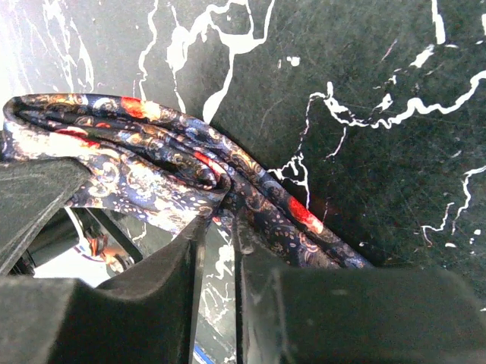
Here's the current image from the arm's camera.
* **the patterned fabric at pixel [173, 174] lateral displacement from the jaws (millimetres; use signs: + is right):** -17
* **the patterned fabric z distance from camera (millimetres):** 139
